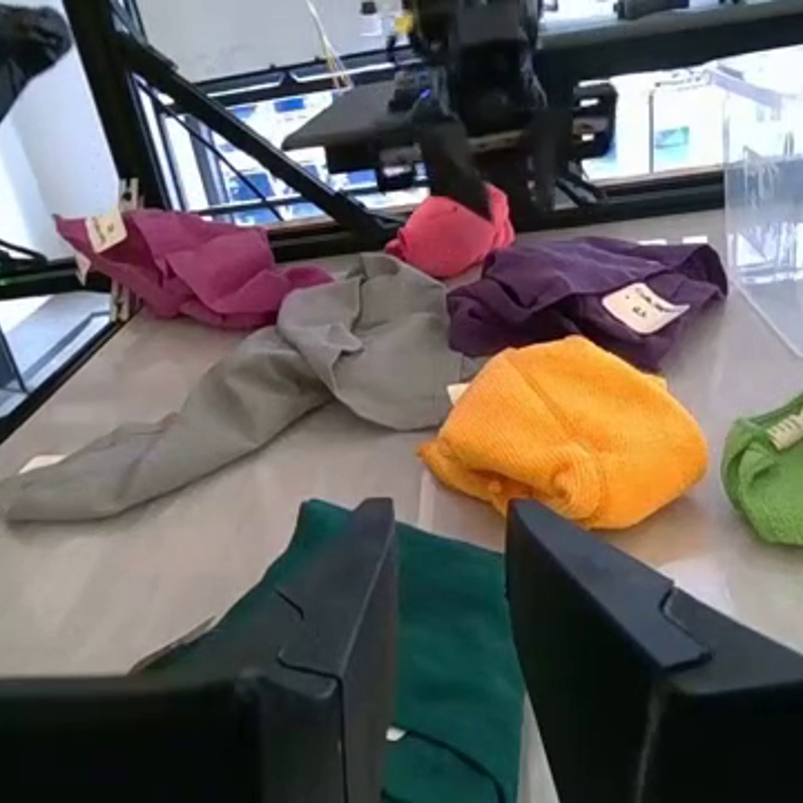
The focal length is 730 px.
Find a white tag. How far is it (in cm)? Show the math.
Location: (641, 311)
Opposite edges: (612, 293), (669, 323)
Apparent size = sqrt((669 - 612)^2 + (323 - 293)^2) = 64 px
Physical size ≈ 4.0 cm
Depth = focal length * physical size / apparent size = 730 * 4.0 / 64 = 45.6 cm
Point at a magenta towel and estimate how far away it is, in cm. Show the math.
Location: (190, 264)
Opposite edges: (183, 316), (198, 219)
Apparent size = sqrt((198 - 183)^2 + (316 - 219)^2) = 98 px
Physical size ≈ 9.0 cm
Depth = focal length * physical size / apparent size = 730 * 9.0 / 98 = 67.0 cm
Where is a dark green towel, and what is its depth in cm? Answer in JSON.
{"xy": [453, 761], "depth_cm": 22.8}
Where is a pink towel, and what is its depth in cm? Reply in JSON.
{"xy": [449, 237], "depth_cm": 64.0}
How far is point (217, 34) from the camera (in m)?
3.145
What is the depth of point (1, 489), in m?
0.428
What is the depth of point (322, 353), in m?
0.447
